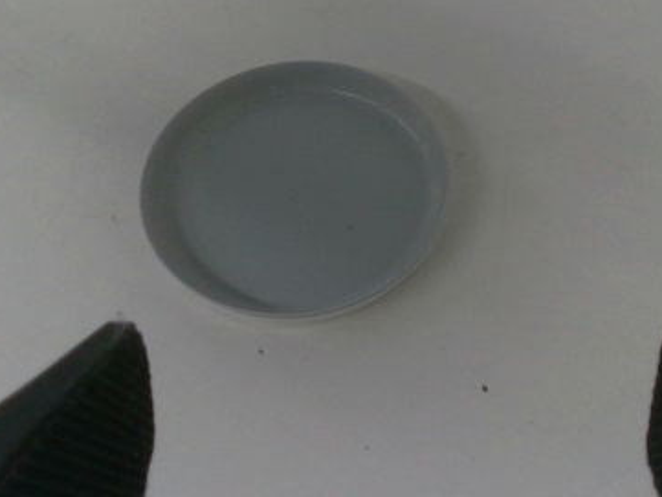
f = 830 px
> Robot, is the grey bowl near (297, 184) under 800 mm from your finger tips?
Yes
